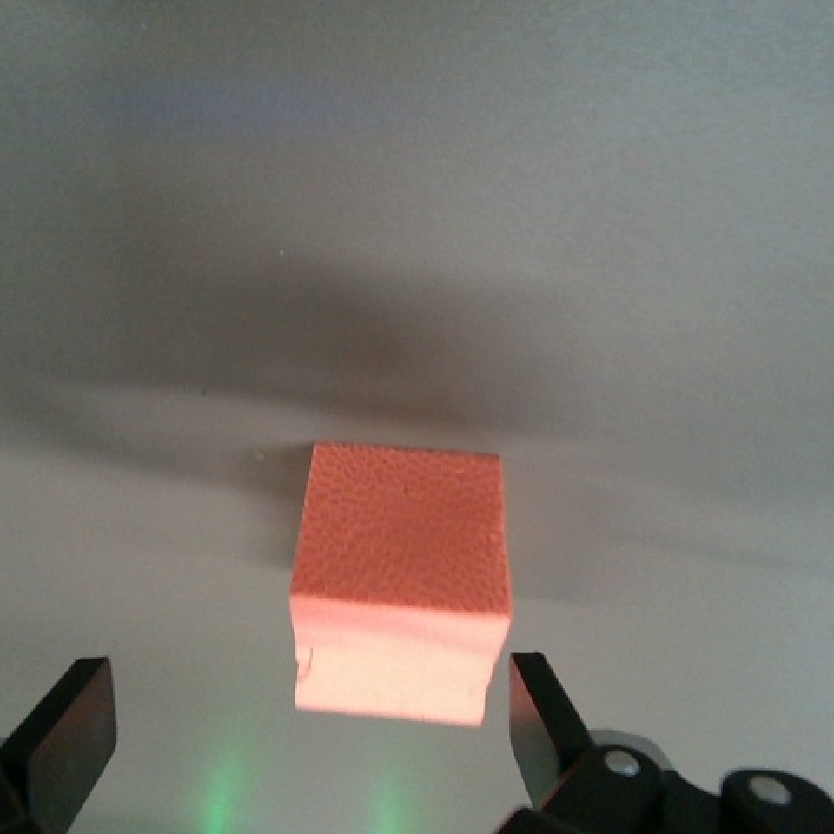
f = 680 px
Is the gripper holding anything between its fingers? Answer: No, it isn't holding anything.
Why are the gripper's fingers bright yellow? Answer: The gripper's fingers are black, not bright yellow.
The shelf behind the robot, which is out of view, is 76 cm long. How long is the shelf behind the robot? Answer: The shelf behind the robot is 76 cm long.
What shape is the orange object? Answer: A block, roughly a cube
I'd like to know the vertical offset, gripper frame, from my fingers' line to the orange block seen at 403,577. [millimetres] Return JSON. Use signs: + is up. Answer: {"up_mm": 16}
